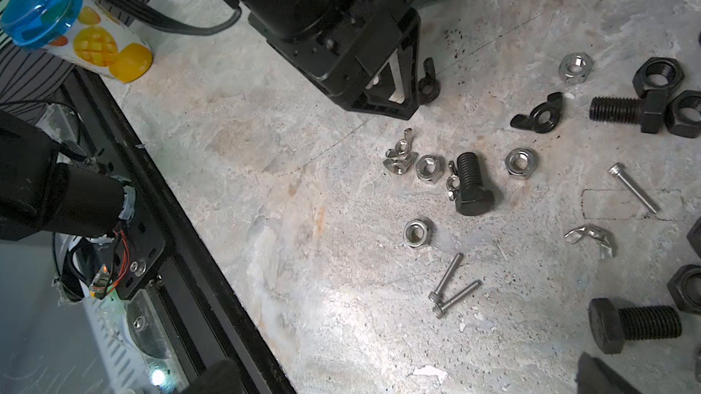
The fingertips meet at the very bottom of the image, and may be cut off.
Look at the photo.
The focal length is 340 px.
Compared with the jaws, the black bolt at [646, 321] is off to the right.
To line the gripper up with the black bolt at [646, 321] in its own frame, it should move 132 millimeters right and 56 millimeters down.
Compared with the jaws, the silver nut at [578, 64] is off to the right.
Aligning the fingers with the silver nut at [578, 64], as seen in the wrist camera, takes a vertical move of 50 millimeters up.
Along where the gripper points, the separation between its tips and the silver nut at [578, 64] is 199 millimeters.
